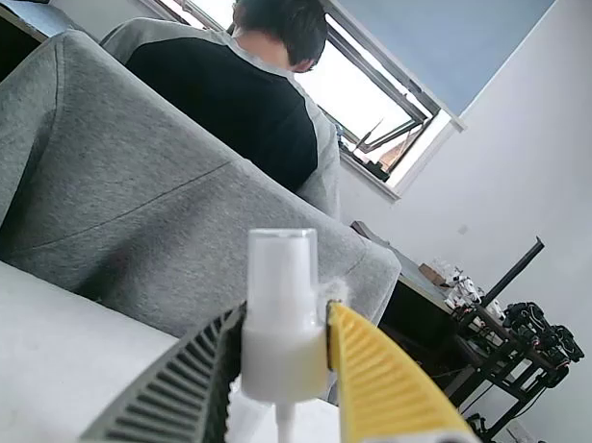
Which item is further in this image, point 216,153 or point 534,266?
point 534,266

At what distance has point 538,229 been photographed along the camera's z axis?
2.121m

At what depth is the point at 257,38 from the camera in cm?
71.1

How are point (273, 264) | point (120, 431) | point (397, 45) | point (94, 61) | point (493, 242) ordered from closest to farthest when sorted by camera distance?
1. point (120, 431)
2. point (273, 264)
3. point (94, 61)
4. point (397, 45)
5. point (493, 242)

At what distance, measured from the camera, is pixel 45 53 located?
1.210 ft

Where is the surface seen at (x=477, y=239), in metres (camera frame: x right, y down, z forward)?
(0.876, 0.088, 2.096)

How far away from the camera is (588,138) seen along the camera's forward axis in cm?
202.1

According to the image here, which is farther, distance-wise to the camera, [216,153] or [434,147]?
[434,147]

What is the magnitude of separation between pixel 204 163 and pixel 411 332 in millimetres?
1512

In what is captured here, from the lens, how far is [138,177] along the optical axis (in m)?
0.412

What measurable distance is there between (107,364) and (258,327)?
1.005ft

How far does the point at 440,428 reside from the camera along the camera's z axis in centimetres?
7.8

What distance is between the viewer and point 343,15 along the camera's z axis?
66.14 inches

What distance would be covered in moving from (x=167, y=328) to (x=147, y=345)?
2.10 inches

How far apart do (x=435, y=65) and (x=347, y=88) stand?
1.196 feet

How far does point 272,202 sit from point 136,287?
16.7 cm

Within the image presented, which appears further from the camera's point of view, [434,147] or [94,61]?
[434,147]

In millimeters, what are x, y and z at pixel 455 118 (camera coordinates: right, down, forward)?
(677, -436, 1844)

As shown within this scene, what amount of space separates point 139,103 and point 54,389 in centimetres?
24.0

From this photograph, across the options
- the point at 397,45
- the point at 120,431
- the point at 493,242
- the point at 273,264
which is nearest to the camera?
the point at 120,431

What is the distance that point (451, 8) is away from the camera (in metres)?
1.708

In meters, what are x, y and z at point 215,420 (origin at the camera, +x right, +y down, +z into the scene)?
(-0.016, 0.040, 0.088)

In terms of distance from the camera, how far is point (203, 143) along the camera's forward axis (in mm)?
403
